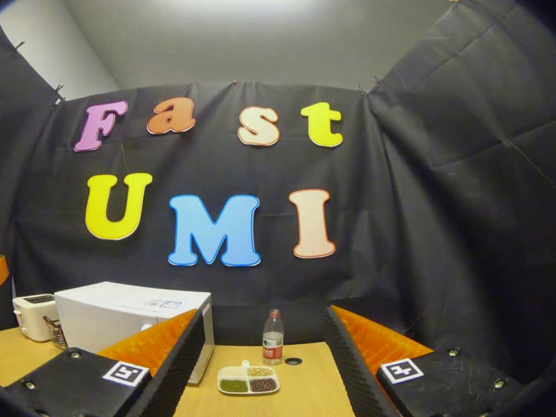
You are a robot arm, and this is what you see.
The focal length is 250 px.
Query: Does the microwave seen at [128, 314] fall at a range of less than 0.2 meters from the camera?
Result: no
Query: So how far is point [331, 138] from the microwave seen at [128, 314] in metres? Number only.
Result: 1.066
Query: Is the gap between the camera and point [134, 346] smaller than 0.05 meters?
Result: no
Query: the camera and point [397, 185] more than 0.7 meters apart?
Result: yes
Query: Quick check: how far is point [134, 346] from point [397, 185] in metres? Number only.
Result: 1.013
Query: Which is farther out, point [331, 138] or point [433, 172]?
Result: point [331, 138]
